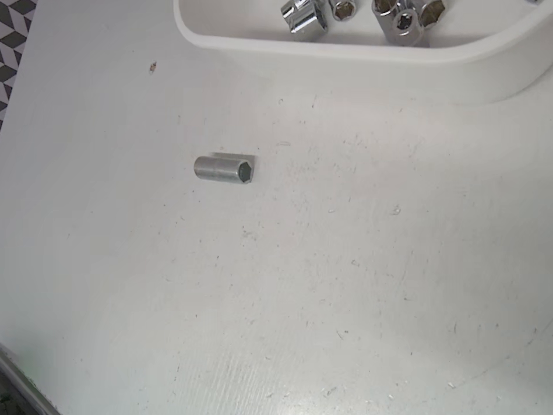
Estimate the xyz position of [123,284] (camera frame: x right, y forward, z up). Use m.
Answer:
(-0.129, 0.326, -0.062)

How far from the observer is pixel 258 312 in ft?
0.81

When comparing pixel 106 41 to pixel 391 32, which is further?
pixel 106 41

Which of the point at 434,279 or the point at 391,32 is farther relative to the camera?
the point at 391,32

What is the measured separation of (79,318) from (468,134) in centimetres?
34.0

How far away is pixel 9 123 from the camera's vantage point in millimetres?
534

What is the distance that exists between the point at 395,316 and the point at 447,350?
0.03m

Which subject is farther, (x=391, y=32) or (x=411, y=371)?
(x=391, y=32)

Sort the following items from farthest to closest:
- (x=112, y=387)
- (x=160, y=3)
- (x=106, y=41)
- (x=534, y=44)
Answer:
(x=106, y=41) > (x=160, y=3) > (x=112, y=387) > (x=534, y=44)

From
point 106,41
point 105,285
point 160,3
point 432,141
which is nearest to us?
point 432,141

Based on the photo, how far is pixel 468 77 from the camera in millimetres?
173

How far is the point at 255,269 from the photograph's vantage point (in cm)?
25.6

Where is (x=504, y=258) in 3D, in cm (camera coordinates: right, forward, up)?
(10.7, 18.3, -2.3)

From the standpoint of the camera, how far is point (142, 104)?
14.18 inches

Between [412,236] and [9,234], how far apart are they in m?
0.47

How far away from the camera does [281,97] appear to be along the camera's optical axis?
27.3cm

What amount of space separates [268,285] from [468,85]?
149 millimetres

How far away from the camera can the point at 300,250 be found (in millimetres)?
241

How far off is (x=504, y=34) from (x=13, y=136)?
56.2cm

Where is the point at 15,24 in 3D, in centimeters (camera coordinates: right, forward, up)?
(-37.8, 58.8, 24.5)

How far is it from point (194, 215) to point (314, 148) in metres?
0.10

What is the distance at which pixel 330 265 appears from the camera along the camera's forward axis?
0.23m

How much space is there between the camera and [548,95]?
191 mm
